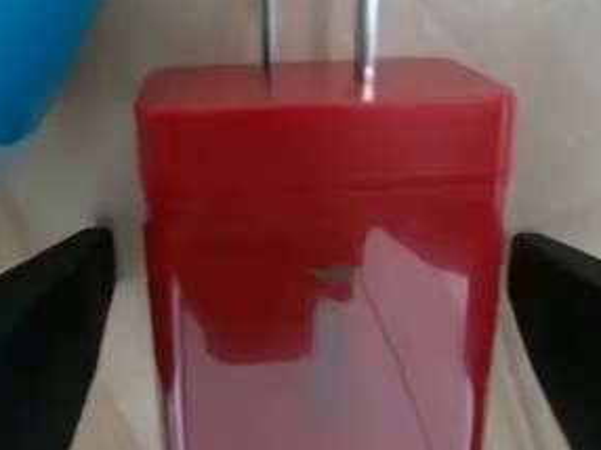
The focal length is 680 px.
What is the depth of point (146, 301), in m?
0.114
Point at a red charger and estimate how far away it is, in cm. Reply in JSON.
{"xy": [324, 167], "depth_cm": 7.9}
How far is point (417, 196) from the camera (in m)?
0.081
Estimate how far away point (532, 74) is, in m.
0.107
